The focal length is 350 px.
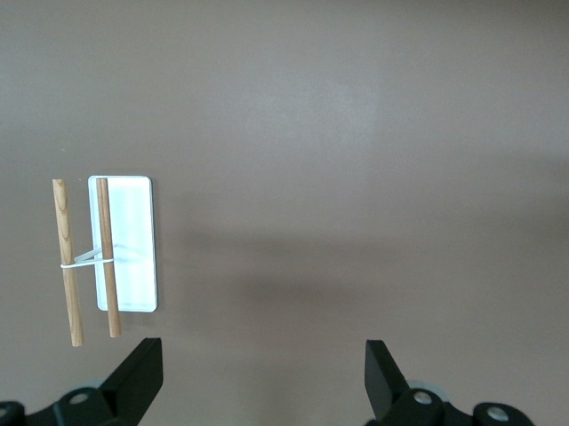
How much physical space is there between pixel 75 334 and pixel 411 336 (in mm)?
525

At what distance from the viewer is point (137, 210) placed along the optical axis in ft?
1.886

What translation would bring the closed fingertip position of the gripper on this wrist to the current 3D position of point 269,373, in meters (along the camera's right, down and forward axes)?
(-0.021, 0.218, 0.450)

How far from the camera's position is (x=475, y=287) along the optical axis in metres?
0.572

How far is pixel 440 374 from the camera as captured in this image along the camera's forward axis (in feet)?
1.969

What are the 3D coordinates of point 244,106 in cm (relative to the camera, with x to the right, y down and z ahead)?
(-6.7, -17.4, 54.2)

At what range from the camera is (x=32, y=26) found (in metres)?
0.537

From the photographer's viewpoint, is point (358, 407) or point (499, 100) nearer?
point (499, 100)

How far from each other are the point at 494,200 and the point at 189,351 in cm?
57.8

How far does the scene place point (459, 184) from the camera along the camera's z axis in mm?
546

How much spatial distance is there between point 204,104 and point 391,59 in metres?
0.298

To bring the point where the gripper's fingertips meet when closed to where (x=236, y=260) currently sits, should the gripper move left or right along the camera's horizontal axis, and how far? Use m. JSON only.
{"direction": "left", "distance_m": 0.075}

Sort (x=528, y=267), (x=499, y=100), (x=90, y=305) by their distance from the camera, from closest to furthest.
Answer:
(x=499, y=100), (x=528, y=267), (x=90, y=305)

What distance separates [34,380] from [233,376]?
37.6 cm

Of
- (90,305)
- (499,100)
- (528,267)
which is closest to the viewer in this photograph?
(499,100)

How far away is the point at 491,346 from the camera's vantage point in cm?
58.7

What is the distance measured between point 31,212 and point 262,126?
42.4cm

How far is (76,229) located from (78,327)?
0.605 feet

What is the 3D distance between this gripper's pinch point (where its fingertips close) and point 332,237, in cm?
41.5

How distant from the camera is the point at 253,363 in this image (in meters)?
0.613

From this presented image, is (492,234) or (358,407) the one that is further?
(358,407)

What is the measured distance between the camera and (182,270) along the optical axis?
0.591 metres

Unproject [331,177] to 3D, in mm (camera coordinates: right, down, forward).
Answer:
(70, -63, 554)

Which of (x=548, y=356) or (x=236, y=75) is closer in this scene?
(x=236, y=75)

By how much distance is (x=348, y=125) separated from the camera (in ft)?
1.770

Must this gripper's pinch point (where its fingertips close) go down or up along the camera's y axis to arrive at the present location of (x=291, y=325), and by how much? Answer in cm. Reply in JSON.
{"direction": "down", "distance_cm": 12.6}

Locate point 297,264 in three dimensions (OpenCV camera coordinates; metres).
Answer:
(0.017, 0.079, 0.579)
